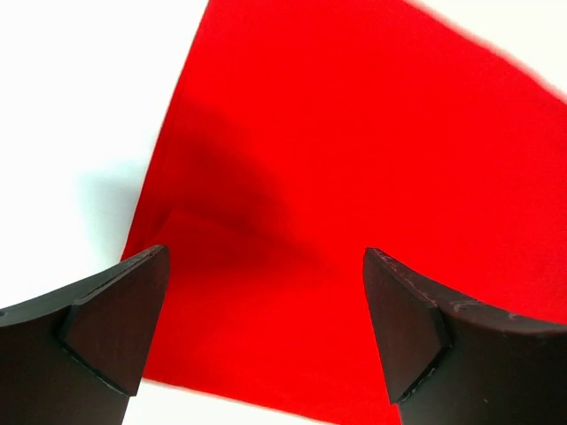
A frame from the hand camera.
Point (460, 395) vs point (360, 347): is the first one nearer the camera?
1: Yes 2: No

1

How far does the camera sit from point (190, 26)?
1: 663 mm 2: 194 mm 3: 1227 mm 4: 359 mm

2

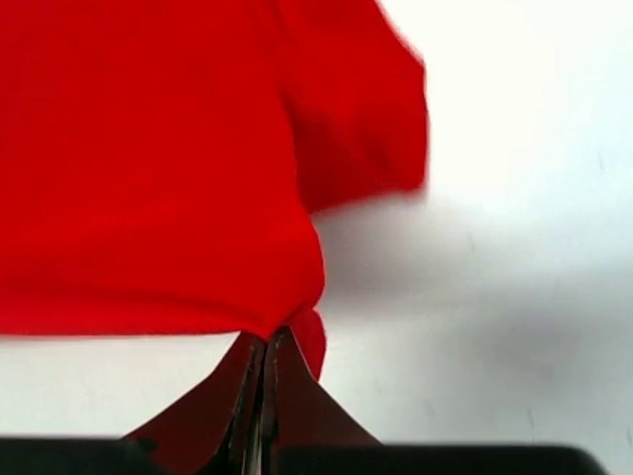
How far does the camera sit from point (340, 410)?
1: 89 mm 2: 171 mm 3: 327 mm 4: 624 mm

1

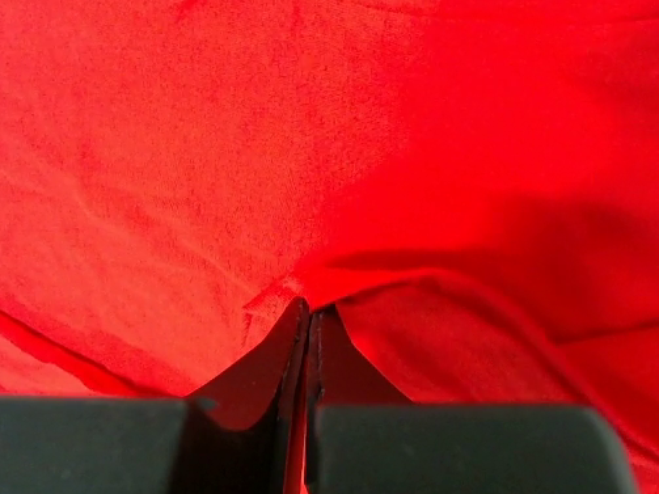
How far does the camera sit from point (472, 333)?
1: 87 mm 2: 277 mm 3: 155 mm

3

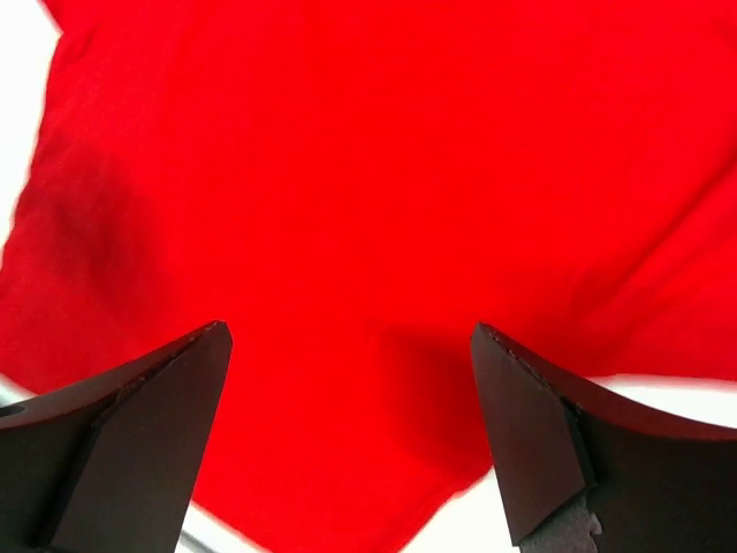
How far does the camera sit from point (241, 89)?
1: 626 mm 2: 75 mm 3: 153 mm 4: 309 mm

4

